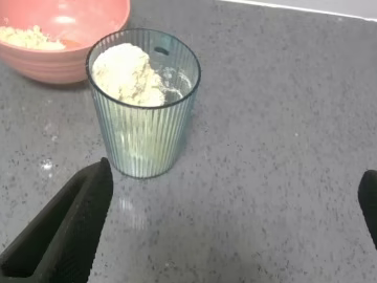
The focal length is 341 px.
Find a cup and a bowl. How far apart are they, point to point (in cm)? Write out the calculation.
Cup: at (145, 115), depth ≈ 24.2 cm
Bowl: at (46, 31), depth ≈ 38.3 cm
Difference in the image plane ≈ 18.8 cm
Depth difference = 38.3 - 24.2 = 14.1 cm
Total distance = √(difference in the image plane² + depth difference²) = √(18.8² + 14.1²) = 23.5 cm
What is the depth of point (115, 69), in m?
0.273
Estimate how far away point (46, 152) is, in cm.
32.3
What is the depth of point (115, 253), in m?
0.289
